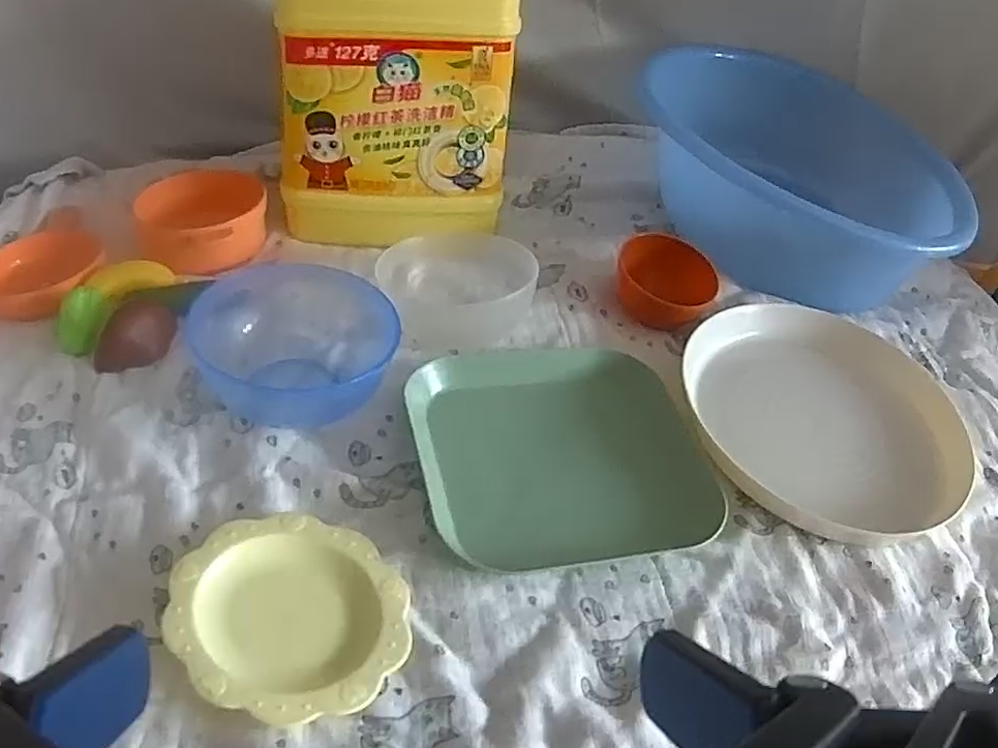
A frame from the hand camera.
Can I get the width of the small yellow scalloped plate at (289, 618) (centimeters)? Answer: Something like 10.0 cm.
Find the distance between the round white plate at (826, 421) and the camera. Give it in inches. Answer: 15.7 in from the camera.
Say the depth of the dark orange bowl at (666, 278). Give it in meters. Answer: It's roughly 0.465 m from the lens.
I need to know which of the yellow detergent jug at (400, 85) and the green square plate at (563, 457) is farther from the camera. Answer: The yellow detergent jug is the farther one.
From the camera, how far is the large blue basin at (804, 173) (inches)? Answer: 22.8 in or so.
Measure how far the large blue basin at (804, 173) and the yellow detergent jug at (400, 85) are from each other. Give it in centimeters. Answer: That's roughly 38.9 cm.
